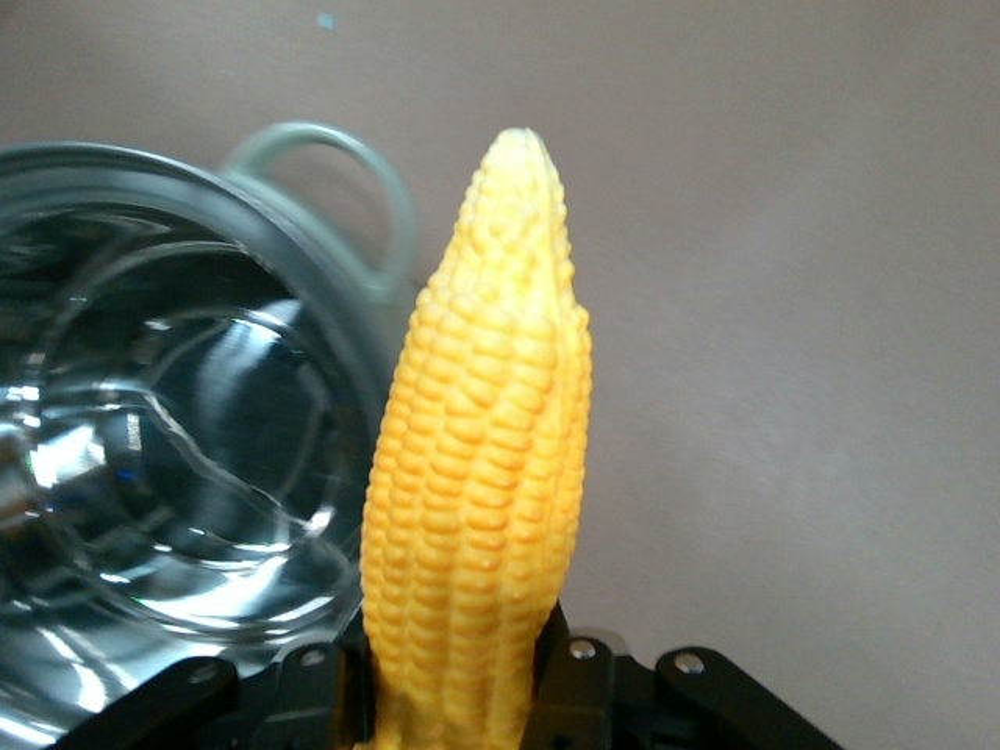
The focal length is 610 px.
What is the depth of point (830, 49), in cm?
30.2
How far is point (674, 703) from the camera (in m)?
0.103
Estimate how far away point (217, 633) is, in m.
0.310
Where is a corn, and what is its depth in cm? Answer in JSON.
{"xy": [477, 472], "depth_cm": 10.8}
